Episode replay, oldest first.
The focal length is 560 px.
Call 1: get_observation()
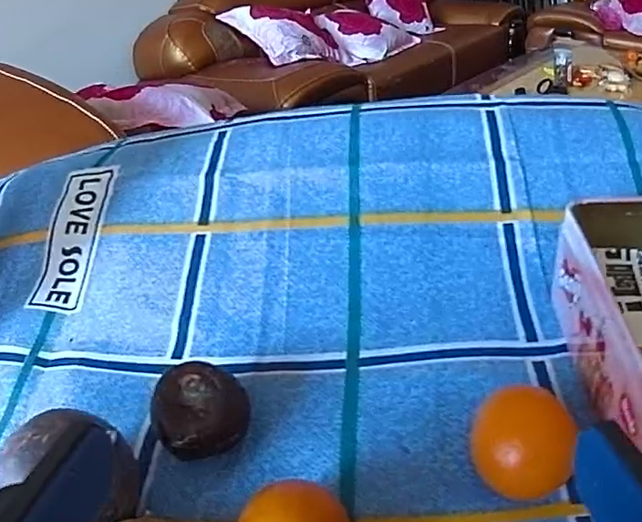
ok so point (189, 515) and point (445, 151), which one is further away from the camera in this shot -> point (445, 151)
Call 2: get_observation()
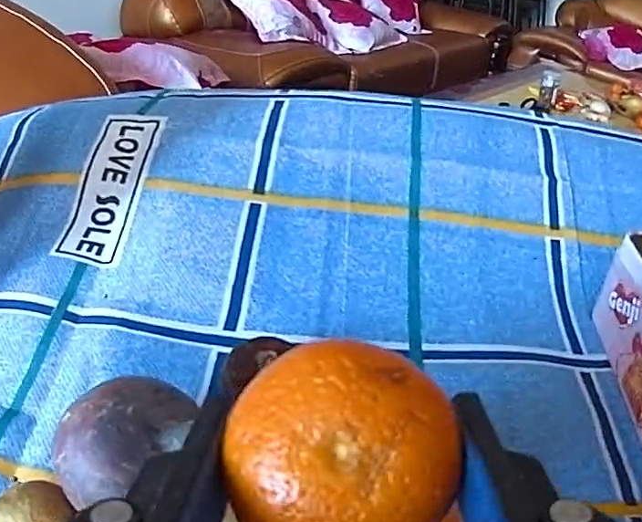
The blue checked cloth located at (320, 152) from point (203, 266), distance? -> 8.9 centimetres
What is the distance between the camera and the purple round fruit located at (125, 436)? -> 13.6 centimetres
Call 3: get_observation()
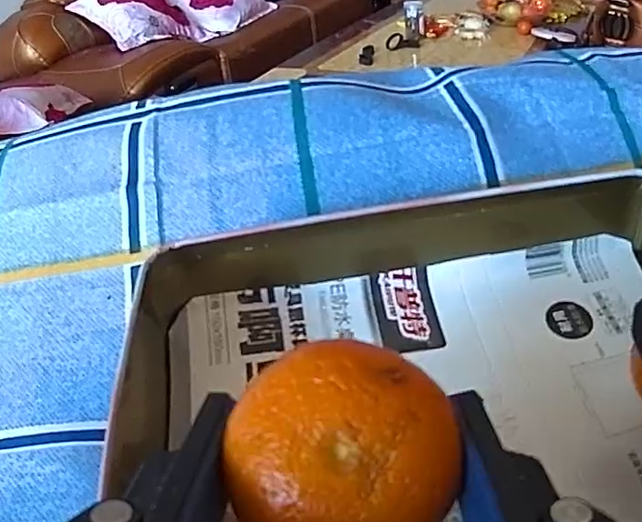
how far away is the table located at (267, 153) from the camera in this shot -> 24.3 centimetres
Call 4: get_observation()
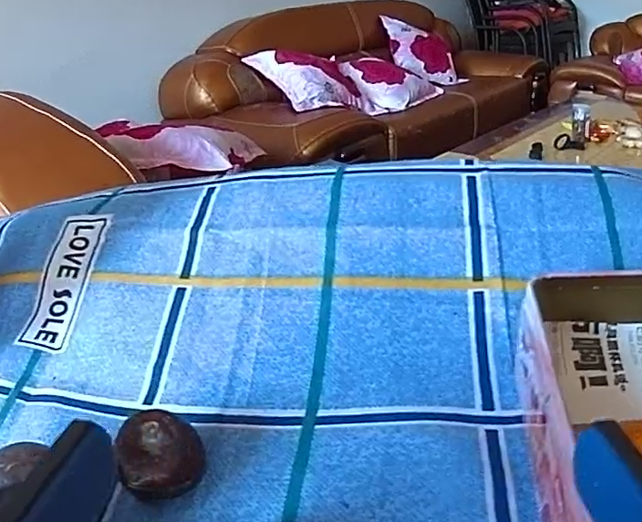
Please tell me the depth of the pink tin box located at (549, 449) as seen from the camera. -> 16.8 centimetres
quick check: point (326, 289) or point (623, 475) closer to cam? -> point (623, 475)
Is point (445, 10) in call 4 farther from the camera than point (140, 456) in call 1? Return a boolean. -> true
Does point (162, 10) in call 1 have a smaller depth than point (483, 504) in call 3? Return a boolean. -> false
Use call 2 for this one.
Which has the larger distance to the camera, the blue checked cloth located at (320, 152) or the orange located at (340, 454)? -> the blue checked cloth
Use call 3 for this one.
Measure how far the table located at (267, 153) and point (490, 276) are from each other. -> 10.9 centimetres
